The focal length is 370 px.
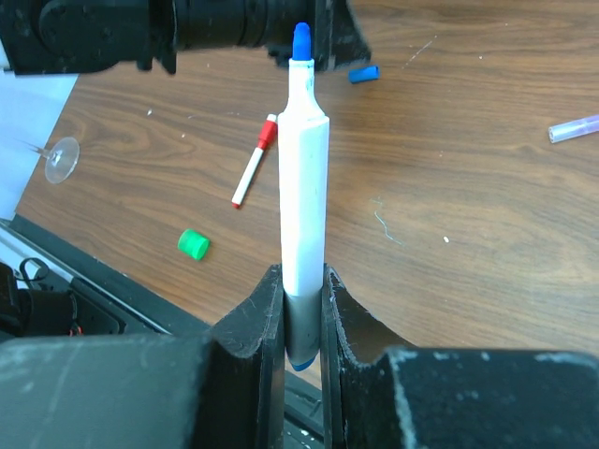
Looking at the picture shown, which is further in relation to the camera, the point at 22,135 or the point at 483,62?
the point at 22,135

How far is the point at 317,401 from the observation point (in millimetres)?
325

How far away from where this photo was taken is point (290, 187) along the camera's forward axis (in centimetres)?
9.7

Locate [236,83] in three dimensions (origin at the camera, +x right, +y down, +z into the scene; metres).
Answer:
(-0.089, -0.185, 0.463)

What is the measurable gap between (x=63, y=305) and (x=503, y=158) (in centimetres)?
51.1

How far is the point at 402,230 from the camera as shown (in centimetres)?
32.9

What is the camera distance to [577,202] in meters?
0.278

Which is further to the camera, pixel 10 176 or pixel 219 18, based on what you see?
pixel 10 176

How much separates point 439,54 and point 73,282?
52.7cm

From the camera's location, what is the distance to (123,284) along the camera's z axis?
1.516ft

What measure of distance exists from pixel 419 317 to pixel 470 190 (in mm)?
116

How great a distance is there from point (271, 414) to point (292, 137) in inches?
2.46

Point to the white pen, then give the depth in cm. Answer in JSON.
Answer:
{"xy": [304, 179], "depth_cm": 9.5}

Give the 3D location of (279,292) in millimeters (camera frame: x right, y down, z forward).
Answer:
(-8, 19, 113)

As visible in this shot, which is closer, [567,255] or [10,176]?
[567,255]

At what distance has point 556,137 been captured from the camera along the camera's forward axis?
290 millimetres

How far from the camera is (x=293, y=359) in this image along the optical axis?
124 mm

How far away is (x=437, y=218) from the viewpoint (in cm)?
31.9
